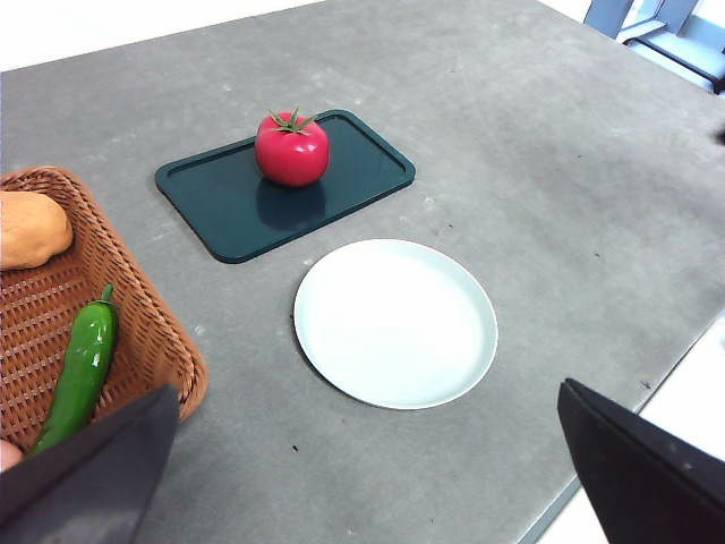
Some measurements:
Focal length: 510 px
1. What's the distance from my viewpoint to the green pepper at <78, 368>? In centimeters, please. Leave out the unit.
37.2
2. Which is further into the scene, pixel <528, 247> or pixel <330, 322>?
pixel <528, 247>
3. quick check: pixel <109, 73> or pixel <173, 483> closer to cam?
pixel <173, 483>
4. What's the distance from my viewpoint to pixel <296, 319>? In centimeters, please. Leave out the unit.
45.6
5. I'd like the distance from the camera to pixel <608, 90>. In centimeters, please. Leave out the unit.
83.9
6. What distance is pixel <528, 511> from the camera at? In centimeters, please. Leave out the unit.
38.9
